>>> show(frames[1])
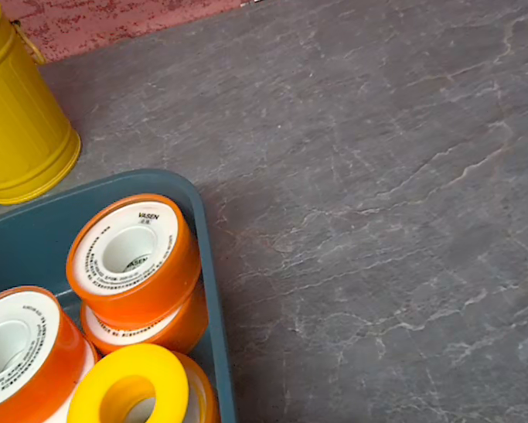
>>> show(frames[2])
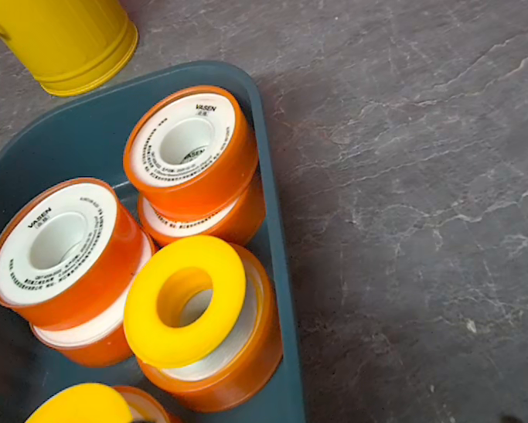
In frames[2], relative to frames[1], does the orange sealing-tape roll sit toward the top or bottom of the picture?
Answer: top
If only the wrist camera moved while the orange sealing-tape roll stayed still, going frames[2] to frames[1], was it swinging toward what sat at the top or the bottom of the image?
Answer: the top
